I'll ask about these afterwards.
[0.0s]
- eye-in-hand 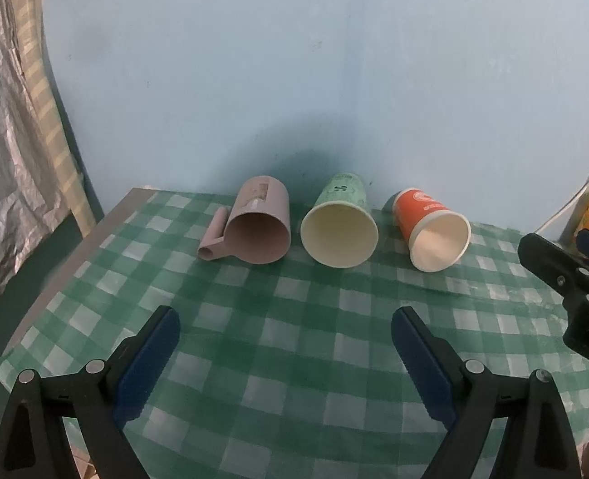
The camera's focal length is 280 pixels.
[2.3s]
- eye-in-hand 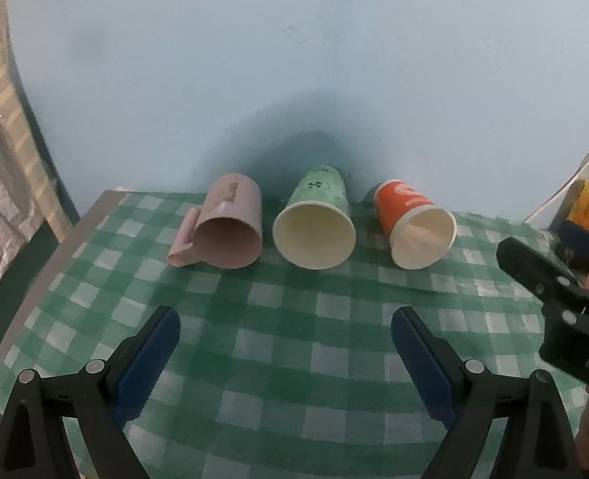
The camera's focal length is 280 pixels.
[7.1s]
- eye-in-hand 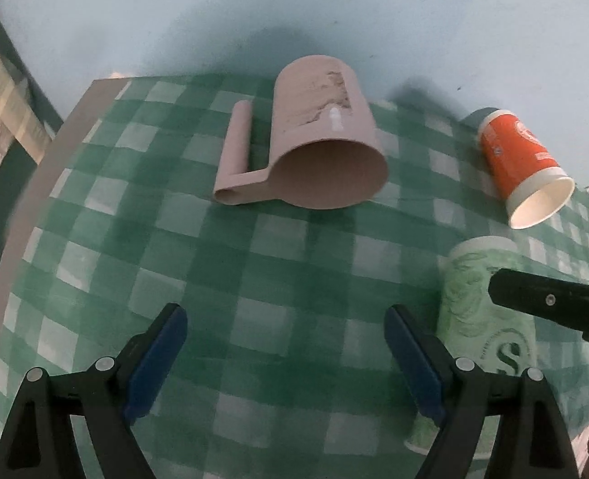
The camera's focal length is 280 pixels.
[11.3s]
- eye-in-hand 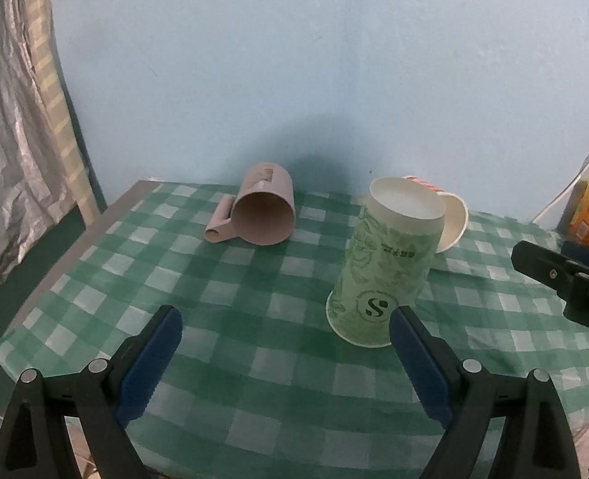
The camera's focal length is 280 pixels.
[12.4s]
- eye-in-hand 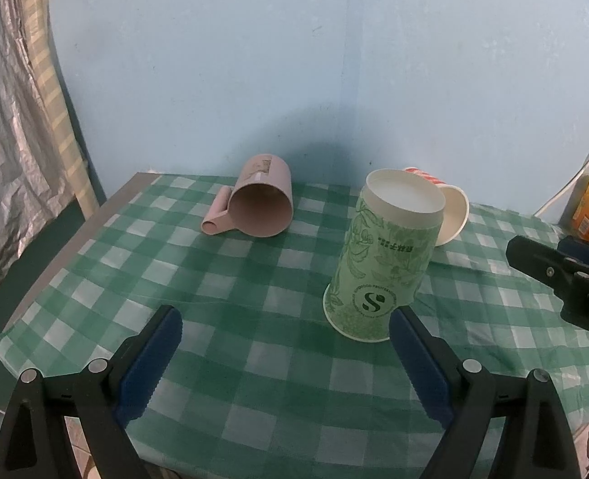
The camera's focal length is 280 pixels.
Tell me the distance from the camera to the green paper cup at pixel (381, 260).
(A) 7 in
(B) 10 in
A
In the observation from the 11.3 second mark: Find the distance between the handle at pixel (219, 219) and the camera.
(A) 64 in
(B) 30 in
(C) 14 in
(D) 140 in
C
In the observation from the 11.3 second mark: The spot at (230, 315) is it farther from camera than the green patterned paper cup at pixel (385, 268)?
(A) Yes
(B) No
A
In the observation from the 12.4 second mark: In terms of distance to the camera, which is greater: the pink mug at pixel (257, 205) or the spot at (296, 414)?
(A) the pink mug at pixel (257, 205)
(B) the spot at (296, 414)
A
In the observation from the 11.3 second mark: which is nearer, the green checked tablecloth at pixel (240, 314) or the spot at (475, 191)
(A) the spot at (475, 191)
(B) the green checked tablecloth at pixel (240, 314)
B
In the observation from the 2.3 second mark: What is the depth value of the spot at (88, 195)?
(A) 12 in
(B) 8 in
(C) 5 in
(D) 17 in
D
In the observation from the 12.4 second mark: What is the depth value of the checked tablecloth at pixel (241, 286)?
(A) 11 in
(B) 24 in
A
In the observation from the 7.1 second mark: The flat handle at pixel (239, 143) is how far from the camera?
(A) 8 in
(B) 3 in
A
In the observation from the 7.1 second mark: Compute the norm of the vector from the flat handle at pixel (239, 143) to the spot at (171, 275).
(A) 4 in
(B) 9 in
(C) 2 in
A
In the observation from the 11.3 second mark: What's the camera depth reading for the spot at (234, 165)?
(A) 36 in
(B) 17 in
B
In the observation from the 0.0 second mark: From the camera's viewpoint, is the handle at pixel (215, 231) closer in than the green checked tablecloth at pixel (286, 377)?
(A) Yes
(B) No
B
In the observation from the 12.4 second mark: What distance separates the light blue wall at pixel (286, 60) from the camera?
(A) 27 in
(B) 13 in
B
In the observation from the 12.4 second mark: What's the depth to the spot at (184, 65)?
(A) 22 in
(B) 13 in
B
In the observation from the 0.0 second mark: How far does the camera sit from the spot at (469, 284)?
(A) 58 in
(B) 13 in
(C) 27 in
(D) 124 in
B
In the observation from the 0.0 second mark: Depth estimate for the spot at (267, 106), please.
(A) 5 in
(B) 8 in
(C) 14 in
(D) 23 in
C
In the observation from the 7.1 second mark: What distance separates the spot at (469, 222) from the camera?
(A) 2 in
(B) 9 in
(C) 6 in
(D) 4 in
B
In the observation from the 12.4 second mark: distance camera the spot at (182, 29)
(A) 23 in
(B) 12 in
B
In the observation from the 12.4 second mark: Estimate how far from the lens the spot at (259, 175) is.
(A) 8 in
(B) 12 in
B
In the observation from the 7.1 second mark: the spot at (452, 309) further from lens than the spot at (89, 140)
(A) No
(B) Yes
A
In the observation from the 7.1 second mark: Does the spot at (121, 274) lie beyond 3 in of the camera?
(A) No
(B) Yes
B
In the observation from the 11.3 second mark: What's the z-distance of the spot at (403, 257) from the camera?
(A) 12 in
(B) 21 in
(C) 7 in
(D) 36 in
C
